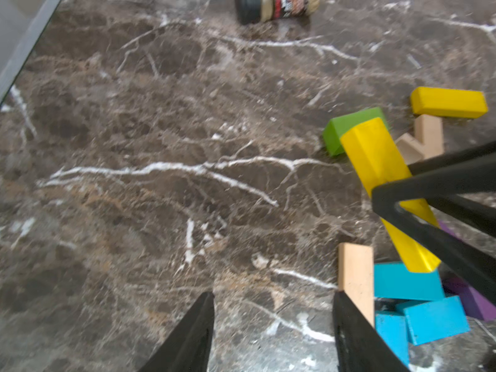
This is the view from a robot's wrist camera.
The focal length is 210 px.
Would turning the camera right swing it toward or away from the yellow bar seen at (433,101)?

toward

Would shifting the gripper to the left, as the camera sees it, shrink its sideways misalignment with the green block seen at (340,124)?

no

